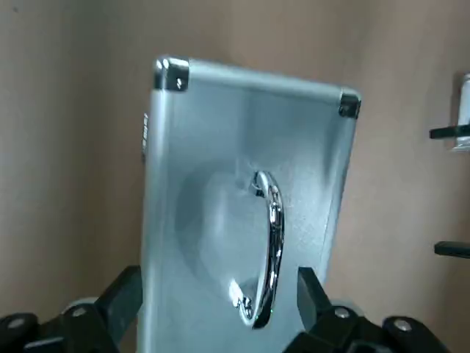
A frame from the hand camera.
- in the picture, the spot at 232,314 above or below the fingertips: below
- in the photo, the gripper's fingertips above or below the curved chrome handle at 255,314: above
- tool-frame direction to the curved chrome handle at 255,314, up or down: down
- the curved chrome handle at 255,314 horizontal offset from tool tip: right by 2.0cm
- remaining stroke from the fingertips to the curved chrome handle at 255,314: 2.4cm
